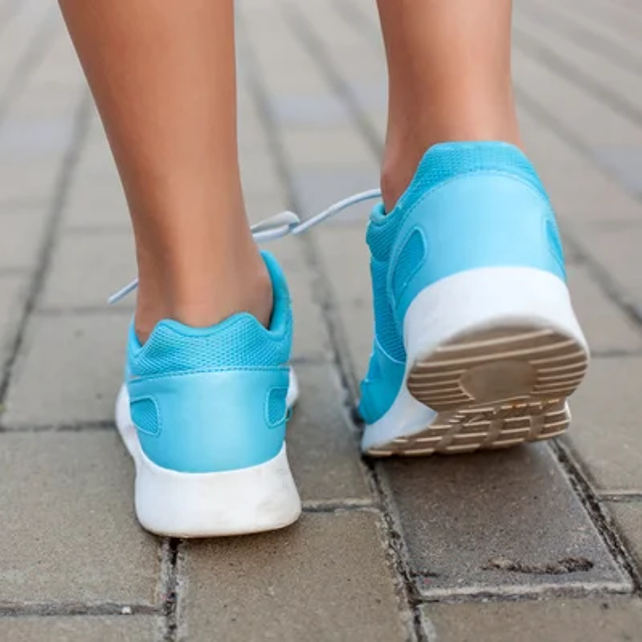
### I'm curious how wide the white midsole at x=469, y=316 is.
About 72 mm, judging by the image.

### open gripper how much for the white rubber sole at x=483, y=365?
Around 84 mm, I'd say.

